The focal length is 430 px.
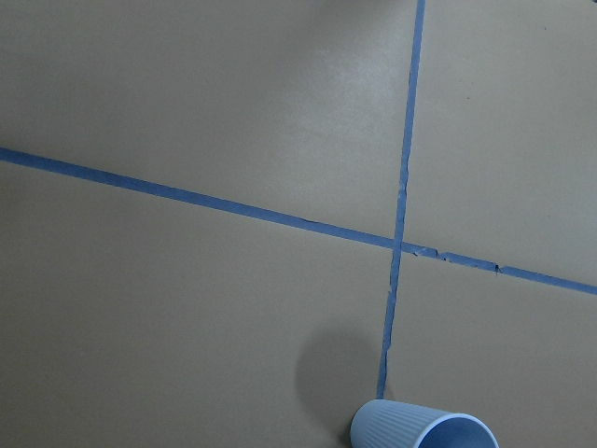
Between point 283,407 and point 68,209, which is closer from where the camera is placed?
point 68,209

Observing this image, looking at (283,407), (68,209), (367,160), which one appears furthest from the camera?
(367,160)

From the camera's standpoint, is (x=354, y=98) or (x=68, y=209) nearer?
(x=68, y=209)

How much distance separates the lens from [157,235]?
1.181ft

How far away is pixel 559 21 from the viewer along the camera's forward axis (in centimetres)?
56.9

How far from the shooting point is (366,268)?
42.2 centimetres

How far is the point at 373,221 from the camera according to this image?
0.432m

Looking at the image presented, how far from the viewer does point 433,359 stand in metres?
0.434

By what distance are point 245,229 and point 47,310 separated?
0.166 metres

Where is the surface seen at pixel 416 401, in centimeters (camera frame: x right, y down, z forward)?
(11.4, 17.0, 42.1)

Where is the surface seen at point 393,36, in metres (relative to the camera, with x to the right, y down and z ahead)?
(0.103, -0.207, 0.472)

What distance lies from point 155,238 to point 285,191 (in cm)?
12.3

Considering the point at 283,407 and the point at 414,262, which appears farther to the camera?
the point at 414,262

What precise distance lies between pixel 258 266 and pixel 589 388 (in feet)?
1.367

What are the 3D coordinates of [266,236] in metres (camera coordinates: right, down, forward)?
(-0.030, 0.009, 0.392)

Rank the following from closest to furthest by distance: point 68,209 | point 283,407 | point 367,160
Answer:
point 68,209 < point 283,407 < point 367,160

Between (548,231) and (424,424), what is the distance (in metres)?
0.319

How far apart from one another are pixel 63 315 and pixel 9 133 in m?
0.146

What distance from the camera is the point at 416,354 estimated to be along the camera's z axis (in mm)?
428

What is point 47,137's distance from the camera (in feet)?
1.122

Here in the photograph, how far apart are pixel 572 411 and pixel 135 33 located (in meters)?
0.596

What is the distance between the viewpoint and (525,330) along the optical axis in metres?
0.479

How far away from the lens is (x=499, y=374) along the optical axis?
1.505 feet
